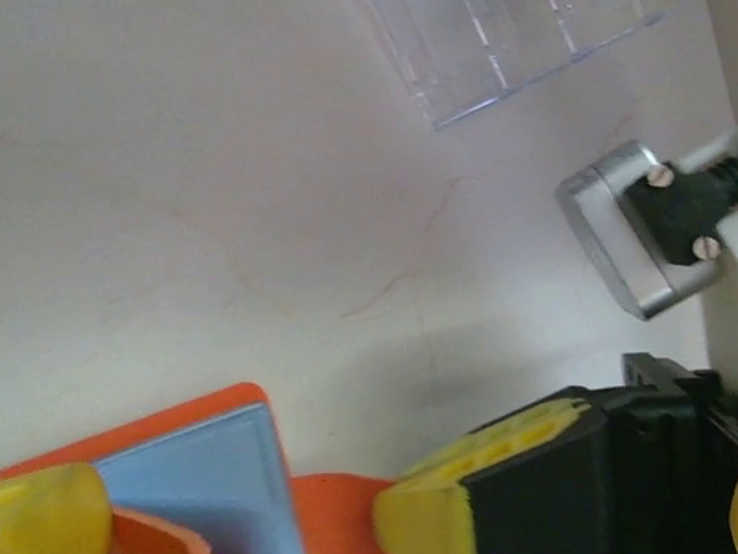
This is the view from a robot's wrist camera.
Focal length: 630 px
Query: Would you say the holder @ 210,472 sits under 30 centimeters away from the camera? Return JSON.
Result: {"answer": true}
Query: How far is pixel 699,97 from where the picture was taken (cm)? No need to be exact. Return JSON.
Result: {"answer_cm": 48}
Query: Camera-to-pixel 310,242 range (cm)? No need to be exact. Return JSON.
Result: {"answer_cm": 20}
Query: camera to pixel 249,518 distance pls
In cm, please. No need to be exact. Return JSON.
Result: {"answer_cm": 16}
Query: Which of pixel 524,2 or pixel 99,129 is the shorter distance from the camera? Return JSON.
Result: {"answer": "pixel 99,129"}
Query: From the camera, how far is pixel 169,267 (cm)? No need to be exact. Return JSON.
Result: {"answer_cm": 17}
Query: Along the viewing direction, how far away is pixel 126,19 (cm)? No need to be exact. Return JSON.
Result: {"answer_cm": 17}
